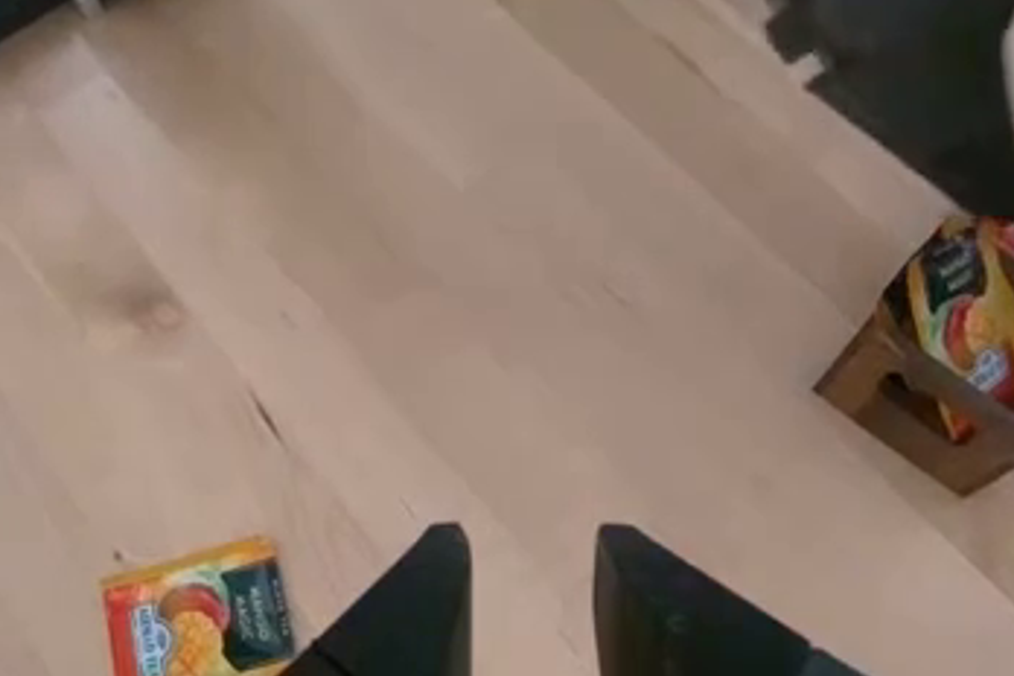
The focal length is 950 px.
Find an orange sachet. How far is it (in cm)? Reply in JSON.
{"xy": [199, 630], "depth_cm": 39.7}
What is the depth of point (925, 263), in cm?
38.1
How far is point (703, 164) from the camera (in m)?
0.476
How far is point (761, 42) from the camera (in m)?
0.503
